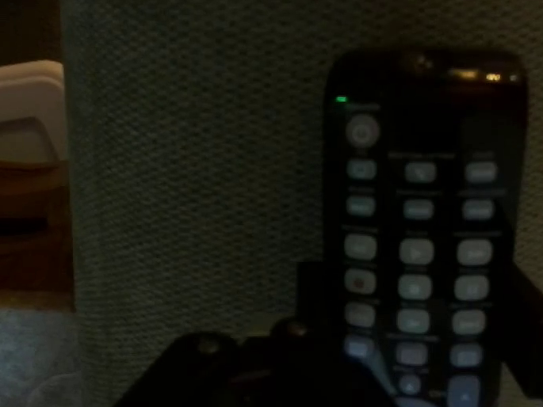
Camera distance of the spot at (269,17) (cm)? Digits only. 16.6
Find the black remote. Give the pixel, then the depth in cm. (420,229), 14.3 centimetres
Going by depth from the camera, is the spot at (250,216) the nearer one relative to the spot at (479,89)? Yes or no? no
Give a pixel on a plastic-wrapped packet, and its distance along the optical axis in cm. not in the image
